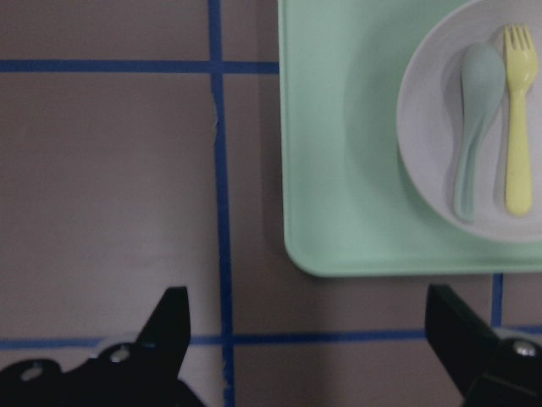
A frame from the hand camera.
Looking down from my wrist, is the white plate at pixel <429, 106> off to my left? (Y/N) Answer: N
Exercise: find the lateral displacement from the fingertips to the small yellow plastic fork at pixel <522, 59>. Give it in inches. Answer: 7.2 in right
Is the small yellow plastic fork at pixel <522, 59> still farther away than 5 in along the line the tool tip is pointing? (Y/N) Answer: Y
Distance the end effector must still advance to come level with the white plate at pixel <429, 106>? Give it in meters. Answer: 0.195 m
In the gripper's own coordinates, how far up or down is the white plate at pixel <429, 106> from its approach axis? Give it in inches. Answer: 3.2 in up
